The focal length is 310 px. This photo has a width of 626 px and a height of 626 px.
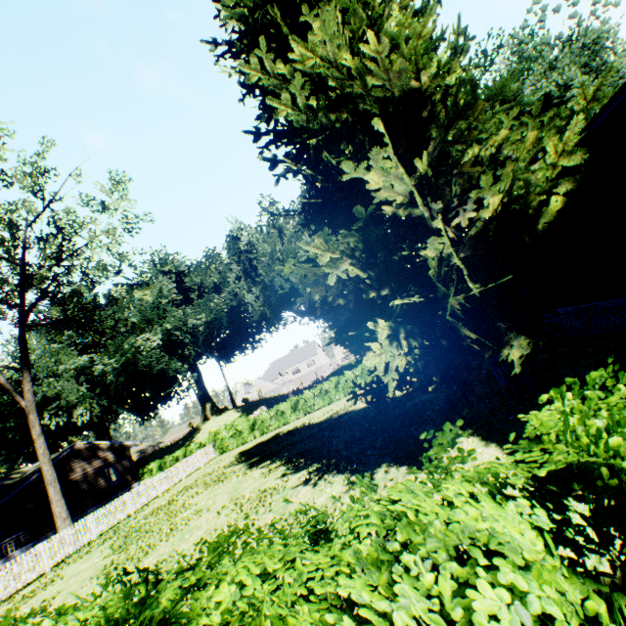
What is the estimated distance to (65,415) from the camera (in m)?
33.0

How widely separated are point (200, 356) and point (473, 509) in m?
58.2

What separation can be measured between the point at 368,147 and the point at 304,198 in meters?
2.61

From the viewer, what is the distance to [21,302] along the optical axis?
60.3 ft

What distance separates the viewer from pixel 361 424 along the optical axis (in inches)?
550

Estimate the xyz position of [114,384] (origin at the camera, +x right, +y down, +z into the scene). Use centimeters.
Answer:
(-2442, 886, 3859)

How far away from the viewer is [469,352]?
729cm

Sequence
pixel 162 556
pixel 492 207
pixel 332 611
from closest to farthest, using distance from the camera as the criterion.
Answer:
pixel 332 611, pixel 492 207, pixel 162 556

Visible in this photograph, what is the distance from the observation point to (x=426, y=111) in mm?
7945

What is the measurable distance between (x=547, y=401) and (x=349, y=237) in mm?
5843

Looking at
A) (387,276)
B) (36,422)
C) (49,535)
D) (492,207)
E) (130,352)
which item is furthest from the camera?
(130,352)

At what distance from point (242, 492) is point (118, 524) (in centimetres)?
1238

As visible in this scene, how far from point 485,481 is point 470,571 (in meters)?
0.60

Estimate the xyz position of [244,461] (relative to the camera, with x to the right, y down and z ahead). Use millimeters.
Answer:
(-4262, 9158, 19344)

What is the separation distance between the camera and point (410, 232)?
8.89m

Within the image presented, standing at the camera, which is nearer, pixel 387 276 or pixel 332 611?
pixel 332 611

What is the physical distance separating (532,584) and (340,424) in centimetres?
1591

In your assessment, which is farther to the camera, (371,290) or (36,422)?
(36,422)

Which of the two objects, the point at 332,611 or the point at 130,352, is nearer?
the point at 332,611

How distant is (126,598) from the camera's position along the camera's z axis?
2.37m

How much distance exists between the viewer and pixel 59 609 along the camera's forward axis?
2.82 metres

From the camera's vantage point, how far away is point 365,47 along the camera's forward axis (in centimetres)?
656

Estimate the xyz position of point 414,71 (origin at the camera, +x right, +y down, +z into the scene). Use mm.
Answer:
(2328, -5546, 7199)
